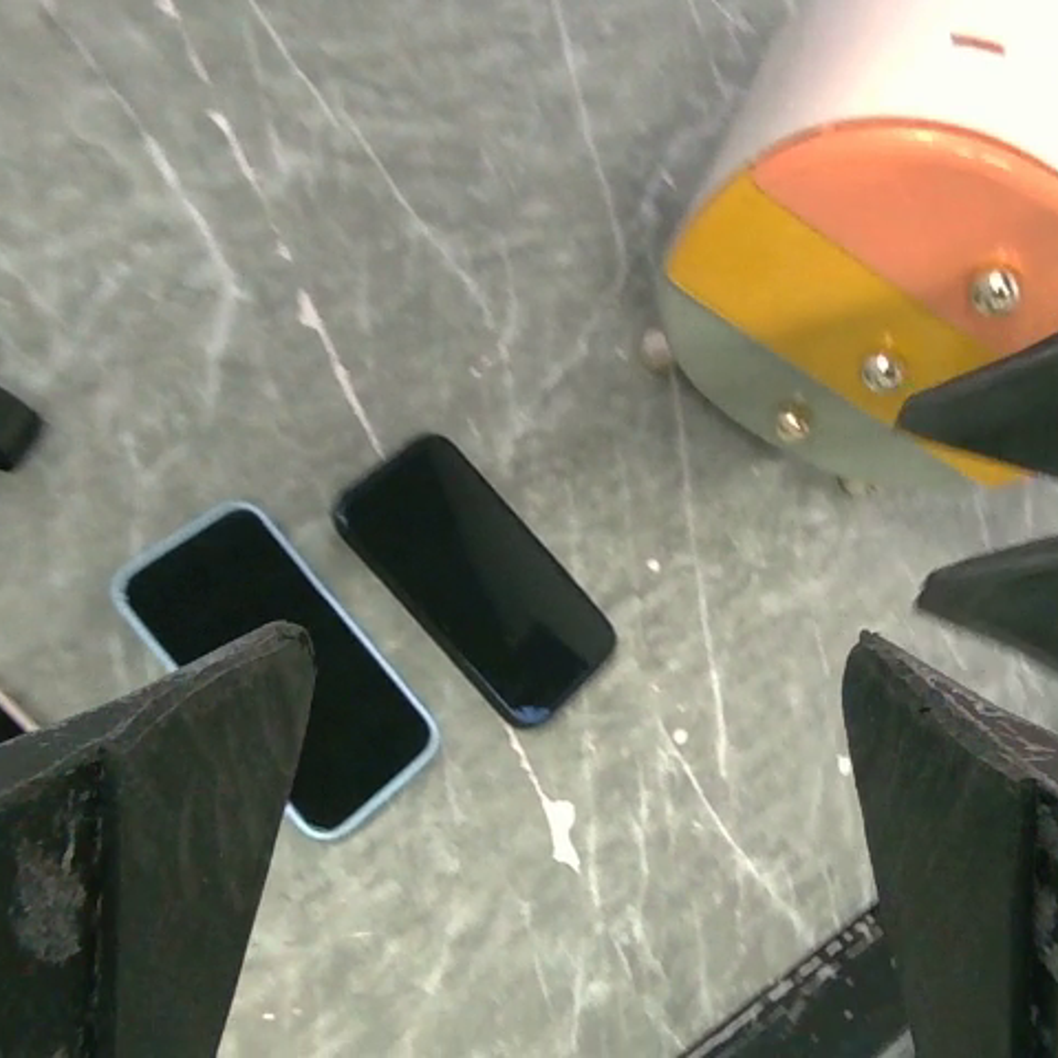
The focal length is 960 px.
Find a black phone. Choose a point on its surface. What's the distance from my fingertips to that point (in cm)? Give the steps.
Where the fingertips would meet: at (573, 647), depth ≈ 14.9 cm
Black phone: at (430, 523), depth ≈ 48.0 cm
Ahead = object depth − fingertip depth = 48.0 − 14.9 = 33.1 cm
Right of the fingertips ≈ -8.5 cm
Down from the fingertips ≈ -2.3 cm
Straight-line distance = √(ahead² + right² + down²) = √(33.1² + (-8.5)² + (-2.3)²) = 34.3 cm
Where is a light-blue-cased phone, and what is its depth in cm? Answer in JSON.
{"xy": [221, 541], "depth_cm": 43.4}
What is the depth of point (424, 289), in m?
0.529
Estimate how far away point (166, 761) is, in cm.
10.2
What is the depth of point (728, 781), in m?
0.516
